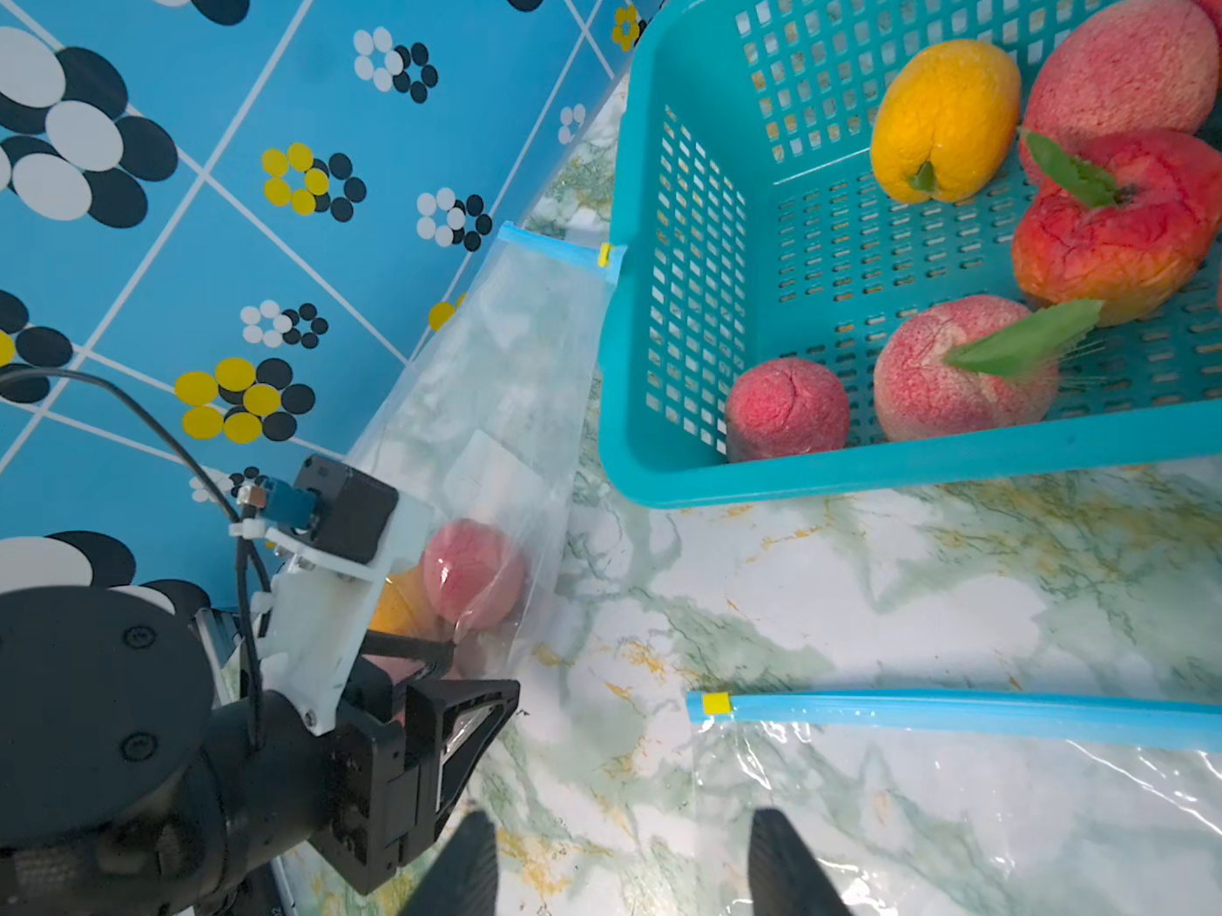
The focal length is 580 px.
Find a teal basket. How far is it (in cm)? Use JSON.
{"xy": [778, 259], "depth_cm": 35.4}
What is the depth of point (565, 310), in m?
0.432
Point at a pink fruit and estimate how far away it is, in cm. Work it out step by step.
Pixel: (790, 407)
Endpoints: (726, 414), (848, 400)
Apparent size = sqrt((848 - 726)**2 + (414 - 400)**2) = 123 px
Real size ~ 5.4 cm
Depth = focal length * real size / apparent size = 580 * 5.4 / 123 = 25.5 cm
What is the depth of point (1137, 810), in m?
0.208
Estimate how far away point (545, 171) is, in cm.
54.6
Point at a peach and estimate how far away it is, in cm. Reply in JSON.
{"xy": [1132, 70], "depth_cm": 22.8}
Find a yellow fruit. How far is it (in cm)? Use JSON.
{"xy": [947, 121], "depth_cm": 26.8}
